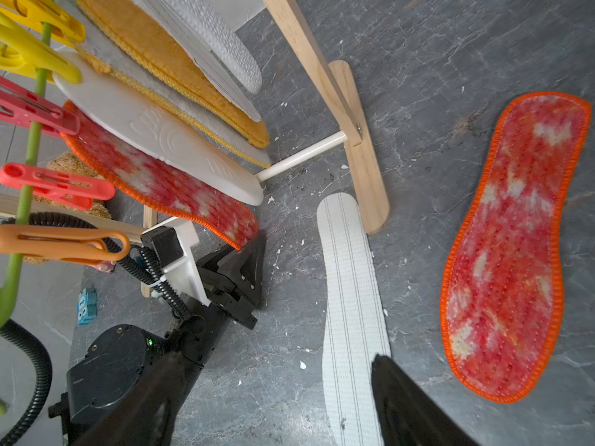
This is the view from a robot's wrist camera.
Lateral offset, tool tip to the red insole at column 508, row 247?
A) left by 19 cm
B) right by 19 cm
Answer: B
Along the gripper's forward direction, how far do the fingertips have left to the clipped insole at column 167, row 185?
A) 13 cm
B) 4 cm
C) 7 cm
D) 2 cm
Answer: A
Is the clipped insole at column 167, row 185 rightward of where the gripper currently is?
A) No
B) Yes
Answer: A
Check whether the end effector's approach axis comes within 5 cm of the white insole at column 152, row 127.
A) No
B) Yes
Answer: A
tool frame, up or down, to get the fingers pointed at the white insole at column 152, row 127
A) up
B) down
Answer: A
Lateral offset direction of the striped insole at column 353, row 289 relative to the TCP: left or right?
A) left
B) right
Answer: B
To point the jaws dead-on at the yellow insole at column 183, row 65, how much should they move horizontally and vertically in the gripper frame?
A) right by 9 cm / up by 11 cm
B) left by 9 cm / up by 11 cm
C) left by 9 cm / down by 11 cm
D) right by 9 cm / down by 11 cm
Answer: B
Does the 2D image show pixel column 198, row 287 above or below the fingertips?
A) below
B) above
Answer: B
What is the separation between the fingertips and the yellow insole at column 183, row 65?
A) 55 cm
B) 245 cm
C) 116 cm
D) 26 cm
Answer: D
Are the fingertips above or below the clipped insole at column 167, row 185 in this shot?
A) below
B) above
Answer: A
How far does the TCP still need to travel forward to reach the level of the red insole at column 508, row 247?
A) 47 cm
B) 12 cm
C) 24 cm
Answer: B
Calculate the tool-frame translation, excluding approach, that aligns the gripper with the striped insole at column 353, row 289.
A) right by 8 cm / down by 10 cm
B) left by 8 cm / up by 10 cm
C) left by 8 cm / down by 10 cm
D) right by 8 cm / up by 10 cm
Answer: A
